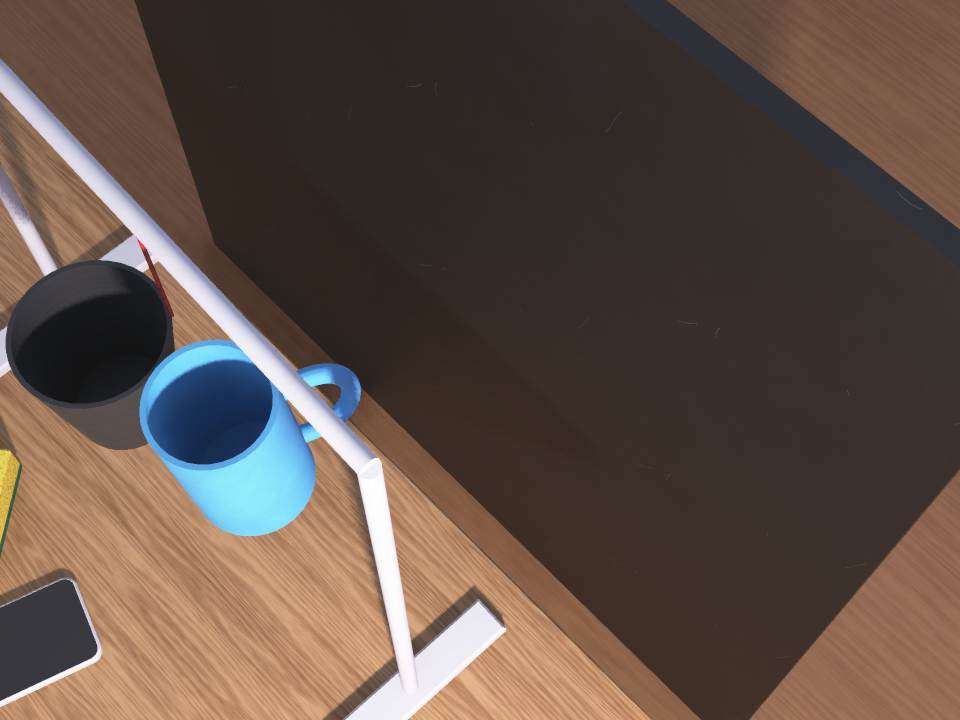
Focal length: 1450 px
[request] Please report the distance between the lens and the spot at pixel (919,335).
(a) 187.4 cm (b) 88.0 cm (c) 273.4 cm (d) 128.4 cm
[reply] (b)
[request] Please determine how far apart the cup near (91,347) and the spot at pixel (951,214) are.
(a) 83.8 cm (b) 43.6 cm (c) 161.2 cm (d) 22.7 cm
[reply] (c)
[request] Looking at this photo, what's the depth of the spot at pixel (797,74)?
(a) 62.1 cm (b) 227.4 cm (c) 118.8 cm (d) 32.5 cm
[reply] (b)
